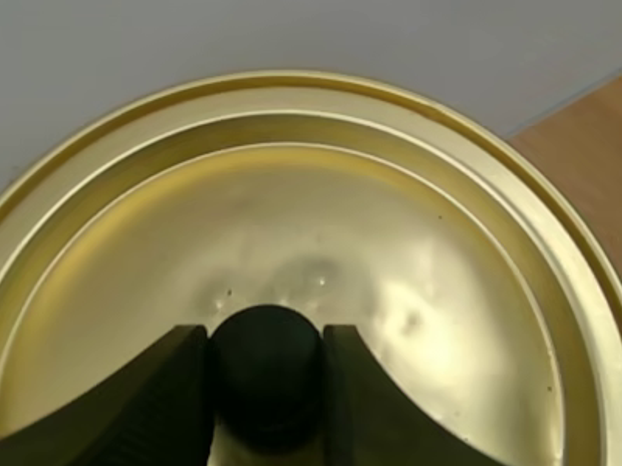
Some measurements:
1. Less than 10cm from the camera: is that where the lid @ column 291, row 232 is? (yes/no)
no
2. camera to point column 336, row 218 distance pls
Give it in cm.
16.1cm
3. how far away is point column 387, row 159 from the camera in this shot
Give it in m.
0.164m
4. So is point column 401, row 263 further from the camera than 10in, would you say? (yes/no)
no
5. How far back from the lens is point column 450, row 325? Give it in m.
0.152m
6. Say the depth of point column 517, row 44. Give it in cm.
31.9cm
